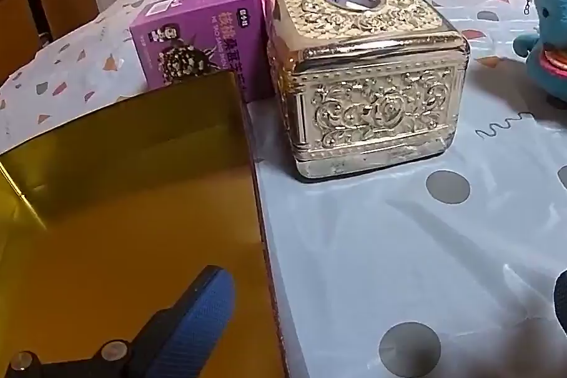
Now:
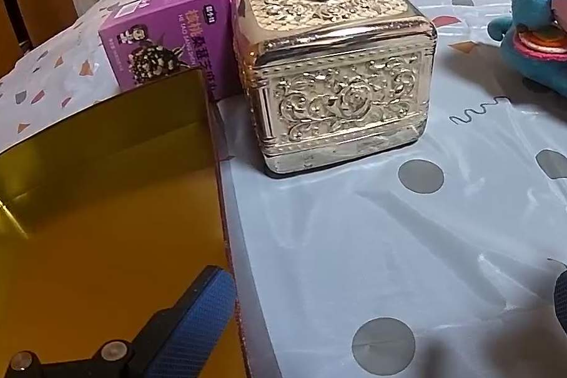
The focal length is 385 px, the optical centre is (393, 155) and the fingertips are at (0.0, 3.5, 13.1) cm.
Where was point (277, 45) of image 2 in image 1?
[317, 54]
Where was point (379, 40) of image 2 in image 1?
[415, 53]
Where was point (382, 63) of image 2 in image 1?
[417, 76]
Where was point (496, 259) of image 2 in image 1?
[518, 269]
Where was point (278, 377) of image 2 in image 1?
[305, 377]
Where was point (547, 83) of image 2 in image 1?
out of view
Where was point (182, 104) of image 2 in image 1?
[211, 105]
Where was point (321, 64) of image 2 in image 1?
[358, 73]
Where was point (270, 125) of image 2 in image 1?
[304, 131]
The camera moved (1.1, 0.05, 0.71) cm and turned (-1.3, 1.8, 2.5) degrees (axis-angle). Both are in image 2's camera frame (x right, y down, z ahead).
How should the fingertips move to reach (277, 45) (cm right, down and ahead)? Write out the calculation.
In image 1: (317, 54)
Lens distortion: too large to triangulate
Estimated depth ≈ 19.5 cm
Right of the camera ≈ -6.3 cm
Down from the camera ≈ -5.9 cm
From the fingertips = (right, down, depth) − fingertips = (-6.3, -5.9, 19.5) − (0.0, 3.5, 13.1) = (-6.3, -9.4, 6.4) cm
Between the fingers? no
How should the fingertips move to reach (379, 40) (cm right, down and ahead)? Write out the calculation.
In image 1: (415, 53)
Lens distortion: small
Without the rotation = (415, 53) rotated by (1.3, -1.8, -2.5) degrees = (398, 43)
Disparity in x = 398 − 379 = 19 px
Pixels from centre = 398 − 393 = 5 px
Depth = (focal length × move right − pixels from centre × move ahead) ÷ disparity = (385 × 1.1 − 5 × 0.71) ÷ 19 = (423.5 − 3.55) ÷ 19 = 419.95 ÷ 19 = 22.1 cm
Right of the camera ≈ -0.8 cm
Down from the camera ≈ -6.9 cm
From the fingertips = (right, down, depth) − fingertips = (-0.8, -6.9, 22.1) − (0.0, 3.5, 13.1) = (-0.8, -10.4, 9.0) cm
Between the fingers? no
